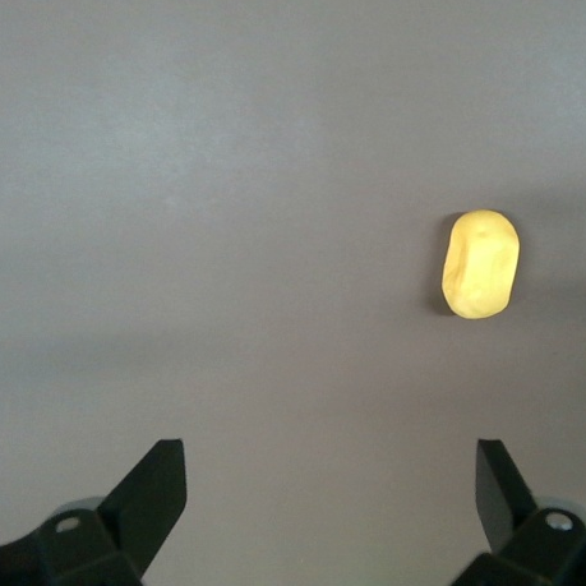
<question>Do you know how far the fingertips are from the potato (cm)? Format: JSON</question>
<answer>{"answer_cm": 28.7}</answer>
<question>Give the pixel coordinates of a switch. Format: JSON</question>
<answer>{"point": null}</answer>
